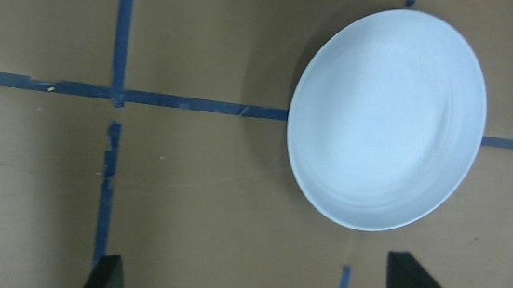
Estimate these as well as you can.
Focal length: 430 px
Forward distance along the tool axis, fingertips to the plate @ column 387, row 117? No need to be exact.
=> Looks like 10 inches.
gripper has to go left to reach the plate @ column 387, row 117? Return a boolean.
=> false
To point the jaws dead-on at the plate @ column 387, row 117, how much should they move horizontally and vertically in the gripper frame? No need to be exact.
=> It's 6 inches to the right and 1 inch up.
